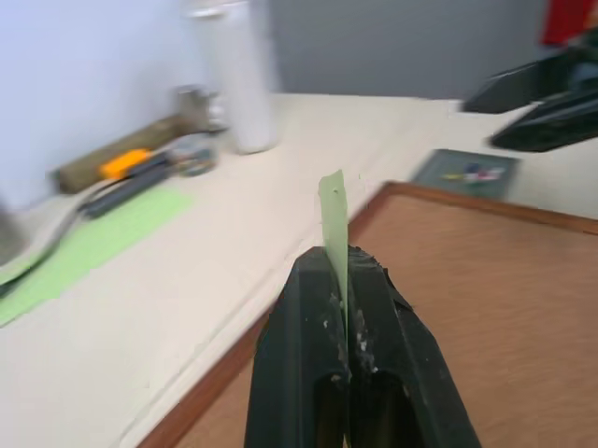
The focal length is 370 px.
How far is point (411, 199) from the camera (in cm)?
36.2
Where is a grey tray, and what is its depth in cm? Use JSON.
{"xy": [467, 173], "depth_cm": 39.6}
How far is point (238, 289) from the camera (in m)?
0.305
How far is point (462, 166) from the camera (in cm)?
40.9
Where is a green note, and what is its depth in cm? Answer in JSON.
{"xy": [332, 219], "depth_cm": 9.0}
